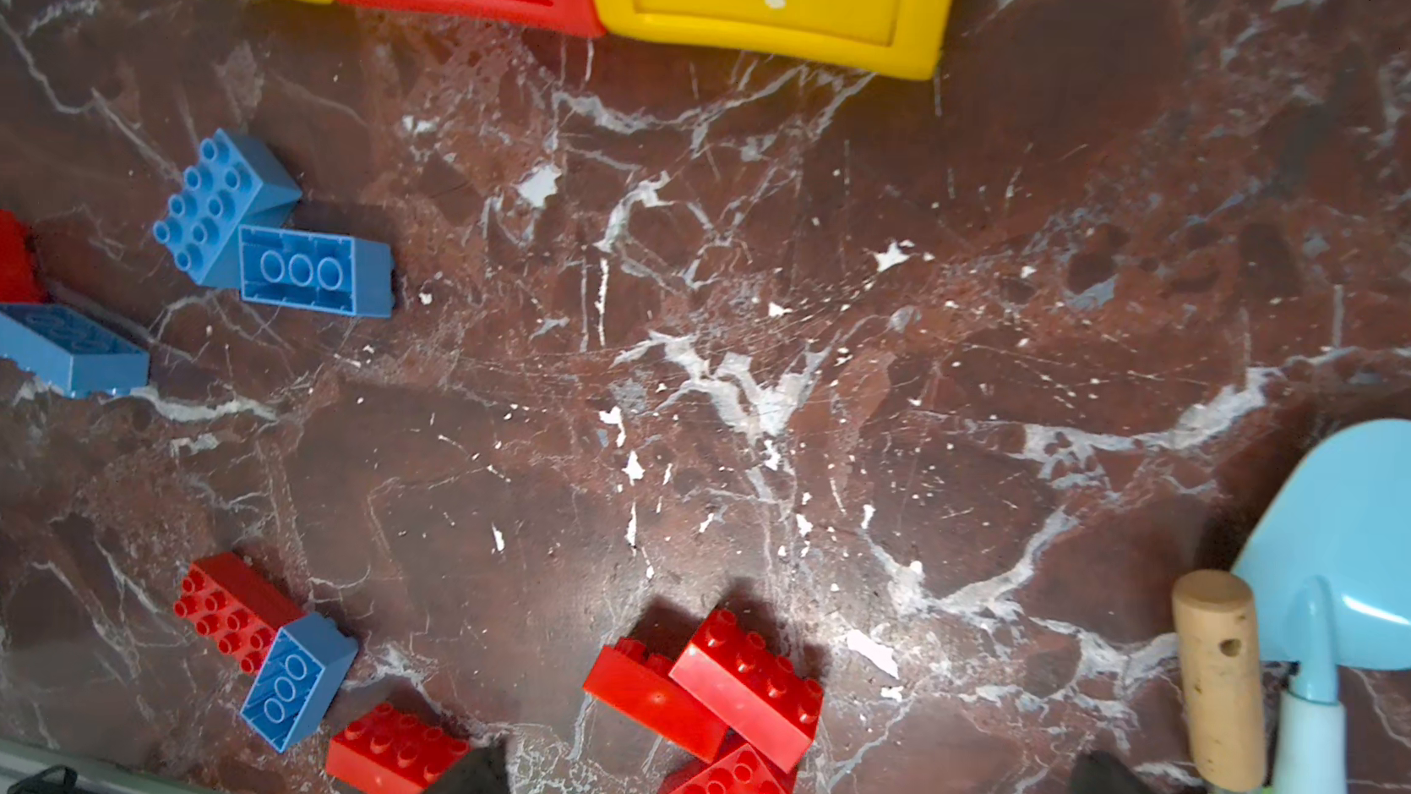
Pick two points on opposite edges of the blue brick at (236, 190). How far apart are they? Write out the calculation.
True span ≈ 6.9 cm
Edge pixels: (180, 268), (267, 148)
Span in pixels = √((267 - 180)² + (268 - 148)²) = 148 px
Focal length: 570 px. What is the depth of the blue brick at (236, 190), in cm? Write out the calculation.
Depth = focal length · true span / span in pixels = 570 · 6.9 / 148 = 26.6 cm
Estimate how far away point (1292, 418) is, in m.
0.21
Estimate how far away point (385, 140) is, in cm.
26.6
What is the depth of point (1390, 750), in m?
0.22
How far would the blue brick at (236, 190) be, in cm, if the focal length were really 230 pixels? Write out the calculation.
Depth = focal length · true span / span in pixels = 230 · 6.9 / 148 = 10.7 cm
